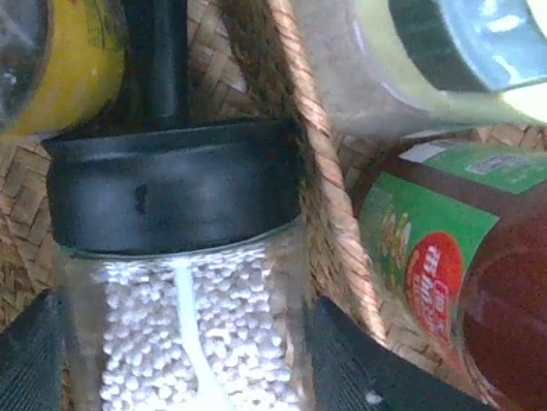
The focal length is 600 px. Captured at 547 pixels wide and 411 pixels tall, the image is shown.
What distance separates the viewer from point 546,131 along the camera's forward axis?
0.190 metres

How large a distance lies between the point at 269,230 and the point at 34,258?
0.088 meters

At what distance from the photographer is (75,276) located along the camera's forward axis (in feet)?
0.425

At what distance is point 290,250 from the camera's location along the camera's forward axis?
135 mm

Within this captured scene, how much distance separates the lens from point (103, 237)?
12.4 cm

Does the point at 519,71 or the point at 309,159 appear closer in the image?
the point at 519,71

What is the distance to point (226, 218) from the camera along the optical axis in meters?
0.125

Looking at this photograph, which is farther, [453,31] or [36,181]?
[36,181]

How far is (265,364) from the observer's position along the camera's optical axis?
0.438 ft

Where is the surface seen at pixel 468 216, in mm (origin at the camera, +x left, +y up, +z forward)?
(-39, -2, 128)

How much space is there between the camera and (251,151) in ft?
0.415

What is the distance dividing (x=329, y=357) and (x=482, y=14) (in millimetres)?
64

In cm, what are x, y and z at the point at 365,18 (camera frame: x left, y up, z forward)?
(-1.5, 3.1, 10.4)

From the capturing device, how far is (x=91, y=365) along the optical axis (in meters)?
0.130

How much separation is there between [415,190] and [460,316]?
44 millimetres

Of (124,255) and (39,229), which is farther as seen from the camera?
(39,229)

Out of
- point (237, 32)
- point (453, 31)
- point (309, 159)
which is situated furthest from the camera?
point (237, 32)

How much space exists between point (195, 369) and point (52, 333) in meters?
0.033

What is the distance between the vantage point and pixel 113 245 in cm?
12.4

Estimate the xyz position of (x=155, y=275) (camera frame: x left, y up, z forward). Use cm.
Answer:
(2.5, -1.5, 12.5)

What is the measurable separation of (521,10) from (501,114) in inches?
0.66

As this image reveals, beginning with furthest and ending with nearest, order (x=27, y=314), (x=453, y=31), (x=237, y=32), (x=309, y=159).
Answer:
1. (x=237, y=32)
2. (x=309, y=159)
3. (x=27, y=314)
4. (x=453, y=31)

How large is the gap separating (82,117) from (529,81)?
0.291 feet
